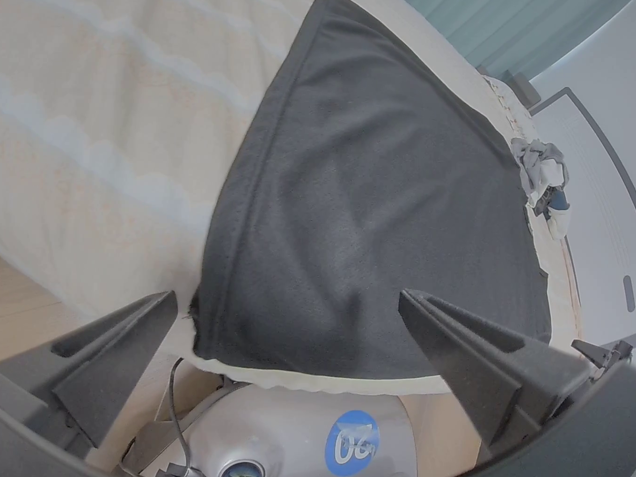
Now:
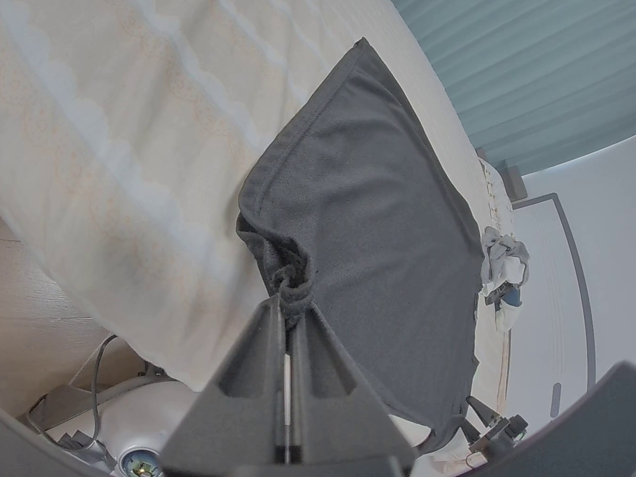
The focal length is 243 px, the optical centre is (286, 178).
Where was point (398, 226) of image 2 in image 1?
[425, 154]
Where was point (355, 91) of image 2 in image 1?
[333, 34]
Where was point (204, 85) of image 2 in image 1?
[173, 67]
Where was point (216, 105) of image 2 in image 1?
[192, 81]
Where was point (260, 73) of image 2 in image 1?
[228, 41]
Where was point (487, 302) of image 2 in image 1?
[536, 212]
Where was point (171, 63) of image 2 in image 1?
[132, 57]
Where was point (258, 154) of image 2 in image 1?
[251, 116]
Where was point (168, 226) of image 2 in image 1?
[176, 213]
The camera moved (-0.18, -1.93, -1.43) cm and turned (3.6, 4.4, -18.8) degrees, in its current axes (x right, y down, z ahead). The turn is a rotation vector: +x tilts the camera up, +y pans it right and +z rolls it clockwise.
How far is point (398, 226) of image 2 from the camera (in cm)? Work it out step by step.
In image 1: (425, 154)
Lens distortion: too large to triangulate
Depth by eye ≈ 25.5 cm
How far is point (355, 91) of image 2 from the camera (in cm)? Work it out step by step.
In image 1: (333, 34)
Lens distortion: too large to triangulate
Depth by eye ≈ 27.5 cm
